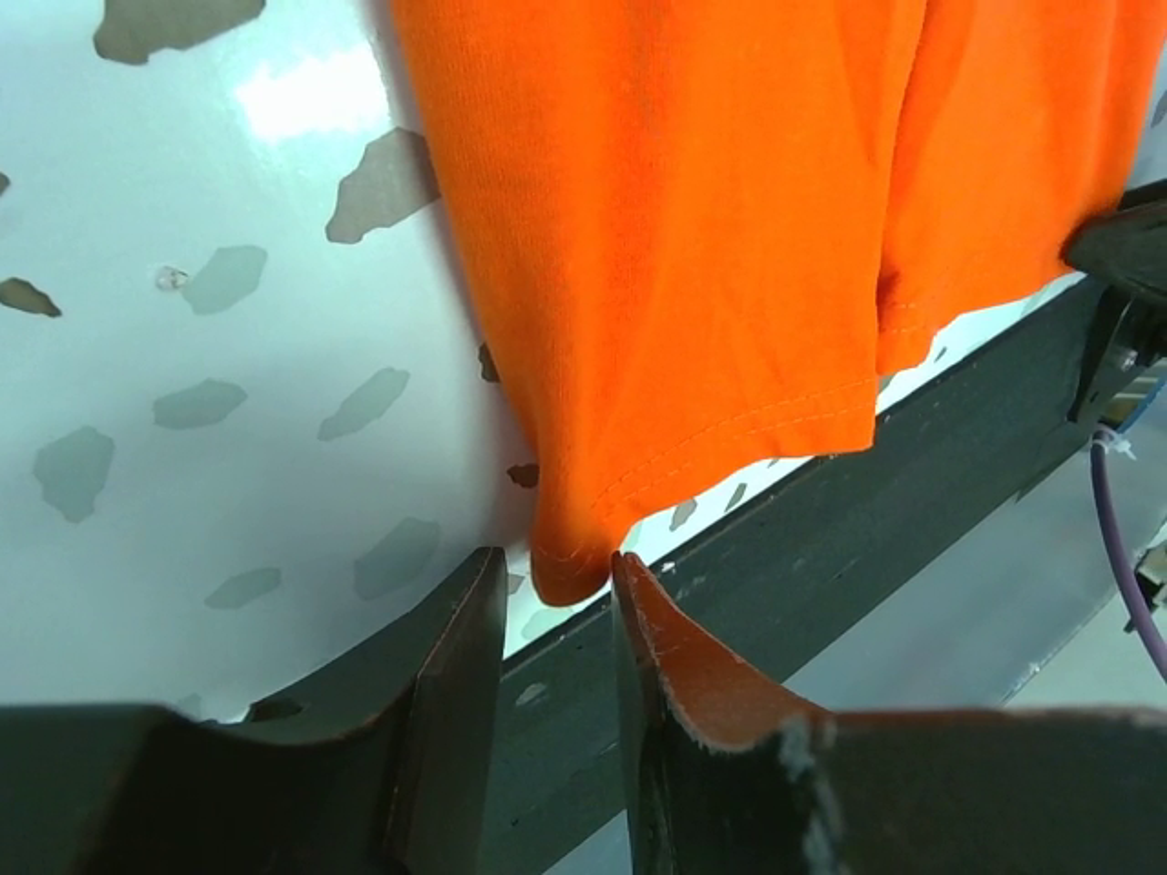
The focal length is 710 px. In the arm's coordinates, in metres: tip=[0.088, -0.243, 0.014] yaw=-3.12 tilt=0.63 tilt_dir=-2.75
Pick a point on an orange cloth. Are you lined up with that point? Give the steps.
Orange cloth: pixel (666, 174)
Spot straight below the gripper: (556, 560)
Gap right in the image ≈ 0.024 m
Gap up in the image ≈ 0.075 m
Image right, in the arm's axes = (cos(yaw), sin(yaw)) = (cos(-3.12), sin(-3.12)) = (-1.000, -0.022)
Image up, in the arm's axes = (-sin(yaw), cos(yaw)) = (0.022, -1.000)
Move = gap right × image right + gap up × image up = 0.024 × (-1.000, -0.022) + 0.075 × (0.022, -1.000) = (-0.022, -0.076) m
Goal = tip + move = (0.088, -0.243) + (-0.022, -0.076) = (0.066, -0.319) m
Distance to move = √((-0.022)² + (-0.076)²) = 0.079 m
Lined up (within 0.02 m)? 0.079 ≥ 0.02, so no
